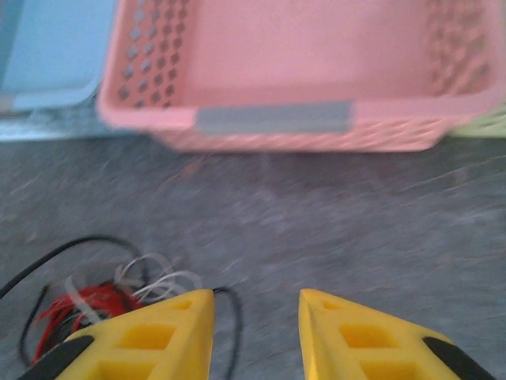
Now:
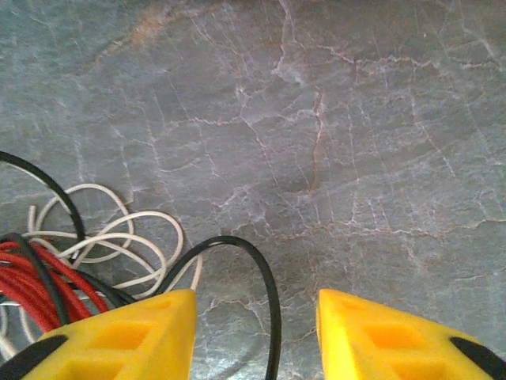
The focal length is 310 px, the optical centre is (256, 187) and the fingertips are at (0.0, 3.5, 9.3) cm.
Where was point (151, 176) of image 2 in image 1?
[186, 251]
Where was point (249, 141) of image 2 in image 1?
[241, 233]
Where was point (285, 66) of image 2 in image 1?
[263, 191]
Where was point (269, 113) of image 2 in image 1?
[253, 217]
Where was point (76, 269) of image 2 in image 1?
[139, 304]
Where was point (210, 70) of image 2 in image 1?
[222, 192]
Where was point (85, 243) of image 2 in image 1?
[147, 288]
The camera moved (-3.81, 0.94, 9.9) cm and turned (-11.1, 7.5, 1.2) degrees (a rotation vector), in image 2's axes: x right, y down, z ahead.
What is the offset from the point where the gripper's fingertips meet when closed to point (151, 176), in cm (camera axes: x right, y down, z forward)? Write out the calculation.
Same point in image 1: (186, 251)
Lens distortion: small
Without the rotation = (186, 251) rotated by (11.1, -7.5, -1.2) degrees = (145, 193)
Parallax in y = 193 − 176 = 17 px
Pixels from centre = 193 − 187 = 6 px
Depth = (focal length × move down − pixels from centre × move ahead) ÷ parallax = (310 × 0.94 − 6 × 9.9) ÷ 17 = (291.4 − 59.4) ÷ 17 = 232 ÷ 17 = 13.6 cm
Right of the camera = (x − centre x) × depth ÷ focal length = (151 − 256) × 13.6 ÷ 310 = -4.6 cm
Down from the camera = (y − centre y) × depth ÷ focal length = (176 − 187) × 13.6 ÷ 310 = -0.5 cm
From the fingertips = (right, down, depth) − fingertips = (-4.6, -0.5, 13.6) − (0.0, 3.5, 9.3) = (-4.6, -4.0, 4.3) cm
Between the fingers? no
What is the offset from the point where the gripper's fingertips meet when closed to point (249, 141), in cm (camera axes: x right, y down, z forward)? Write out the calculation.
Same point in image 1: (241, 233)
Lens distortion: small
Without the rotation = (241, 233) rotated by (11.1, -7.5, -1.2) degrees = (200, 173)
Parallax in x = 200 − 249 = -49 px
Pixels from centre = 200 − 256 = -56 px
Depth = (focal length × move right − pixels from centre × move ahead) ÷ parallax = (310 × (-3.81) − (-56) × 9.9) ÷ (-49) = (-1181.1 − (-554.4)) ÷ (-49) = -626.7 ÷ (-49) = 12.8 cm
Right of the camera = (x − centre x) × depth ÷ focal length = (249 − 256) × 12.8 ÷ 310 = -0.3 cm
Down from the camera = (y − centre y) × depth ÷ focal length = (141 − 187) × 12.8 ÷ 310 = -1.9 cm
From the fingertips = (right, down, depth) − fingertips = (-0.3, -1.9, 12.8) − (0.0, 3.5, 9.3) = (-0.3, -5.4, 3.5) cm
Between the fingers? no
